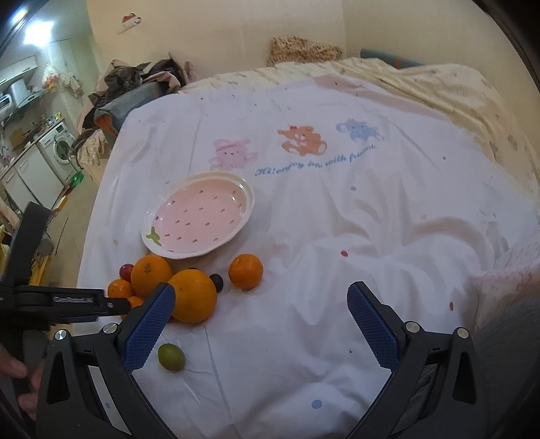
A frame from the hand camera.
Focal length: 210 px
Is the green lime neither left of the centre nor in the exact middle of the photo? no
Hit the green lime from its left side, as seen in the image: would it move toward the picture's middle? yes
